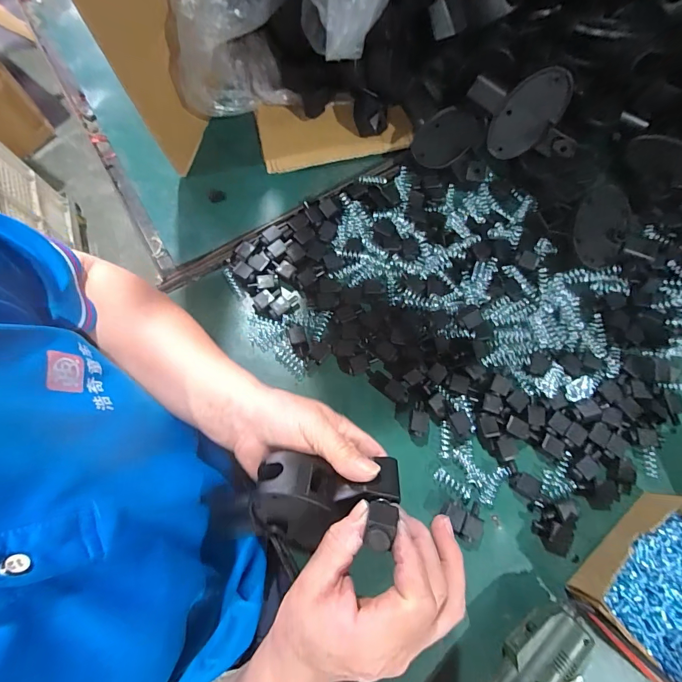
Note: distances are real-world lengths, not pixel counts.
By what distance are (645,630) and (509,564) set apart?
0.367 ft

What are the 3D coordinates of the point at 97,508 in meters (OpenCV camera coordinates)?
(-0.147, 0.101, 0.216)

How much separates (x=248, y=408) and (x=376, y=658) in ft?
0.553

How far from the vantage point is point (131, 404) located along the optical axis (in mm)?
277

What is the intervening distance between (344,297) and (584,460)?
12.18 inches

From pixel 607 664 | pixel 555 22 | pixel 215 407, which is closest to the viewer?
pixel 215 407

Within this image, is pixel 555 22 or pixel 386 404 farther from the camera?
pixel 555 22

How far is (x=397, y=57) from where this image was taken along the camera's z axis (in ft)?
1.381

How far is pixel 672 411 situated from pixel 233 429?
0.454 m

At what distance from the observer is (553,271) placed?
43.0 cm

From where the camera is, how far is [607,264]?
42.7 cm

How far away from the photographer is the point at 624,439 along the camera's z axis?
38.0cm

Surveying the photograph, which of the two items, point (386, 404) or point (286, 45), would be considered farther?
point (286, 45)

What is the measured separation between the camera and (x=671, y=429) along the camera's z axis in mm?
399

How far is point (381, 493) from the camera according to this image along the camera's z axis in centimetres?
24.4

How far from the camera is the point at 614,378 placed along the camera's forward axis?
0.399 meters

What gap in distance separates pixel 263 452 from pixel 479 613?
26.6 cm

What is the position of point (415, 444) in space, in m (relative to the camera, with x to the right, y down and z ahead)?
(0.081, 0.113, 0.389)

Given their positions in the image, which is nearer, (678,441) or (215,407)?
(215,407)

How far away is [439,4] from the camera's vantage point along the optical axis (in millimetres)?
391

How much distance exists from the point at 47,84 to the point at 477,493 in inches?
90.13

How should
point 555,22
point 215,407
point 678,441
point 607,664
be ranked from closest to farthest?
point 215,407
point 607,664
point 678,441
point 555,22

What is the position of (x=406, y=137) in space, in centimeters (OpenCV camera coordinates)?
(9.1, -28.3, 50.0)
